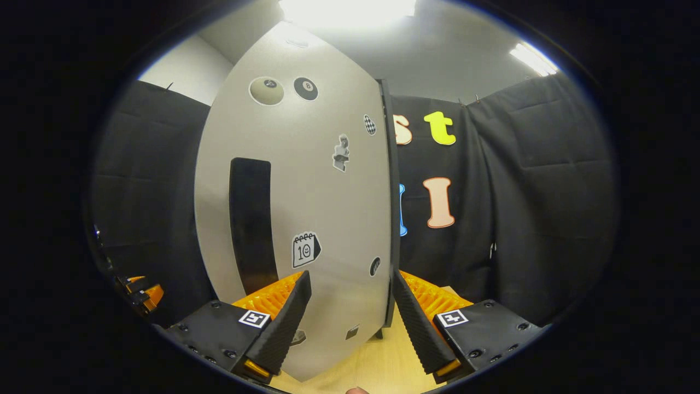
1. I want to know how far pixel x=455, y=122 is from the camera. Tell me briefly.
87.2 centimetres or so.
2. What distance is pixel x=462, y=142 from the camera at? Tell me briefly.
I'd say 84.4 centimetres.
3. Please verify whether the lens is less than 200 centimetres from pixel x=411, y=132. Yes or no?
yes
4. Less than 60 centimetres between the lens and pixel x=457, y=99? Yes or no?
no
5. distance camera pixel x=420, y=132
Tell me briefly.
It's 86.9 centimetres away.
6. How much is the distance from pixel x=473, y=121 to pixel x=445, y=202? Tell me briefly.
Just about 68.1 centimetres.
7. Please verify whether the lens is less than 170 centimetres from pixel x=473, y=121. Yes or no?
yes
